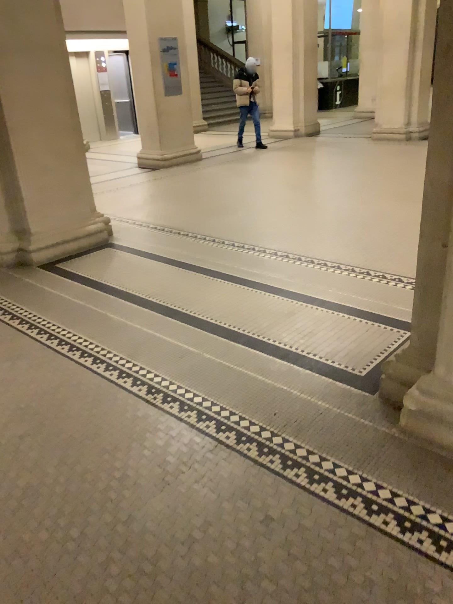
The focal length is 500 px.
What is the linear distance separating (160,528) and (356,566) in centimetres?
68

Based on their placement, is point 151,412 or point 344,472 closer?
point 344,472

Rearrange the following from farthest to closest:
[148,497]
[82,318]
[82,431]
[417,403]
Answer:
[82,318] > [82,431] > [417,403] > [148,497]

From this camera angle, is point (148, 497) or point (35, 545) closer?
point (35, 545)

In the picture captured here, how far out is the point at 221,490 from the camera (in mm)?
1945

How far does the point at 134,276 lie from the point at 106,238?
1048 millimetres

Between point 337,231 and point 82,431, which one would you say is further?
point 337,231

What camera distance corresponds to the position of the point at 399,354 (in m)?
2.38

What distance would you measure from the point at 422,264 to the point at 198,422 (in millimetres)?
1223

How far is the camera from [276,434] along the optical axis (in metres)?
2.23

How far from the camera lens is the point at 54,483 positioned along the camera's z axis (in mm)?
2035

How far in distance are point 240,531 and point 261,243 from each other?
318 centimetres

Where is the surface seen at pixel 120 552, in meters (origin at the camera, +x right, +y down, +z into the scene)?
(-0.36, 0.88, 1.72)

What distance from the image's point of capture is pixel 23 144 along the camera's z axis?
4.32 m

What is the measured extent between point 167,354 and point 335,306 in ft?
3.85

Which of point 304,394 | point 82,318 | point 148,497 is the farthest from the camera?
point 82,318

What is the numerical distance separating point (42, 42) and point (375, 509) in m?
4.28

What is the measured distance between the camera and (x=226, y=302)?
3561mm

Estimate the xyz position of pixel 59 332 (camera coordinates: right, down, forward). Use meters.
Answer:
(-1.08, 0.24, 3.27)

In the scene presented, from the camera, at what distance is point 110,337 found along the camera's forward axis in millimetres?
3166

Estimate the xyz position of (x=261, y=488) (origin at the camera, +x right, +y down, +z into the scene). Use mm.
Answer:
(140, 743, 1943)

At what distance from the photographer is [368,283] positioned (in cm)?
367

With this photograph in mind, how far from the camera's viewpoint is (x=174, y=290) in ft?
12.5
